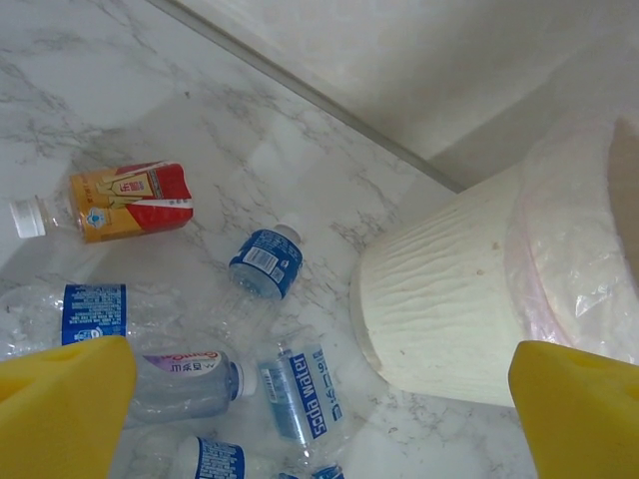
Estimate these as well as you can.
With the camera looking straight north, which compass direction, east or west, leads from the small blue-labelled bottle at (265, 263) toward the red-and-orange bottle at (126, 199)? west
To close the gap between the red-and-orange bottle at (126, 199) and the small blue-labelled bottle at (265, 263) by moving only the small blue-labelled bottle at (265, 263), which way should the arm slide it in the image, right or left? left
